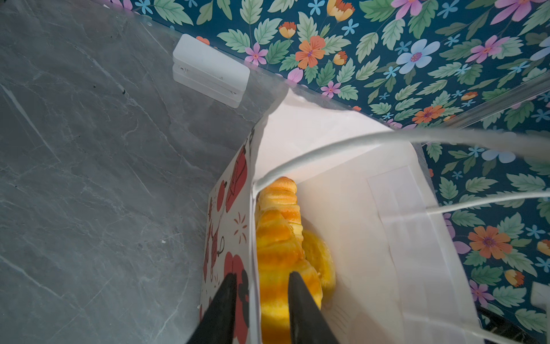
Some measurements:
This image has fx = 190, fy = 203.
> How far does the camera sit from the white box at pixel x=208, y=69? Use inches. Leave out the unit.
14.3
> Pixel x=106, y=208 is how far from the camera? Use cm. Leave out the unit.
27.6
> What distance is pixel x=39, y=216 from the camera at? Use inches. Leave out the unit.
9.7
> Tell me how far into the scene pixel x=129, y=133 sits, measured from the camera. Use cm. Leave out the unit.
32.0
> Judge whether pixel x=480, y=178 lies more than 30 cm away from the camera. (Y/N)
Y
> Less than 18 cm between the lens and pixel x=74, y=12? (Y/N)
N
